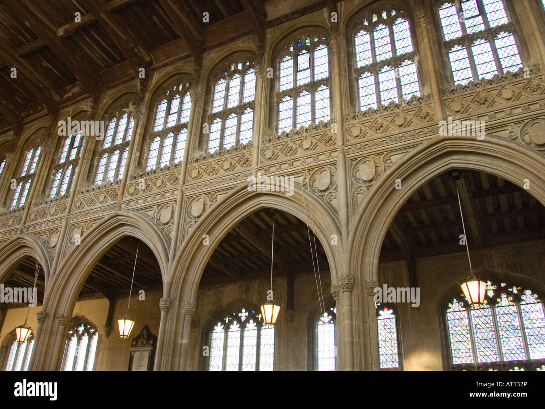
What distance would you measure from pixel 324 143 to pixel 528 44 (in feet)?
16.8

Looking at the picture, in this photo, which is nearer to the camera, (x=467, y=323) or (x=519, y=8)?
(x=519, y=8)

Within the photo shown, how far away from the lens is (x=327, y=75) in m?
13.0

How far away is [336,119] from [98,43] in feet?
33.4

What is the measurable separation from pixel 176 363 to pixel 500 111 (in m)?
9.37

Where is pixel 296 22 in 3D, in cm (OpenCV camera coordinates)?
(75, -572, 1396)

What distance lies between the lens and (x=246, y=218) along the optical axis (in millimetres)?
13465

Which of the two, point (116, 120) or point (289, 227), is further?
point (116, 120)

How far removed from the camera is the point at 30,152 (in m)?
18.7

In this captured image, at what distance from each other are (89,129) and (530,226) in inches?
611

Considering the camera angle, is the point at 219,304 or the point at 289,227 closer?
the point at 289,227

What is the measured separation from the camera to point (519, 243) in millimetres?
13274

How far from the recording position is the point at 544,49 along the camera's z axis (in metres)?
9.67

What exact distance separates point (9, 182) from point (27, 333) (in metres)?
7.43

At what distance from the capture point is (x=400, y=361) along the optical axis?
13.3m

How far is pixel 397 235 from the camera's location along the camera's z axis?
43.3ft

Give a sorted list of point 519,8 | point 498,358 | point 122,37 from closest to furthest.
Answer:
point 519,8 → point 498,358 → point 122,37

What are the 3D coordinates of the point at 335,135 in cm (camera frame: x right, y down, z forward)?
(161, -175, 1126)

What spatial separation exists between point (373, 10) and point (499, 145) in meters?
6.21

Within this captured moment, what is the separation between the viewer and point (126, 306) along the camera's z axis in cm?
1952

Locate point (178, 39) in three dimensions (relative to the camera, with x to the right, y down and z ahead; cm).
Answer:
(-340, -597, 1597)

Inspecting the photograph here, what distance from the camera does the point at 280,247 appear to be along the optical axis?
49.4 feet

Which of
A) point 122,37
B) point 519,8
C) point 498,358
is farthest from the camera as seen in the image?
point 122,37
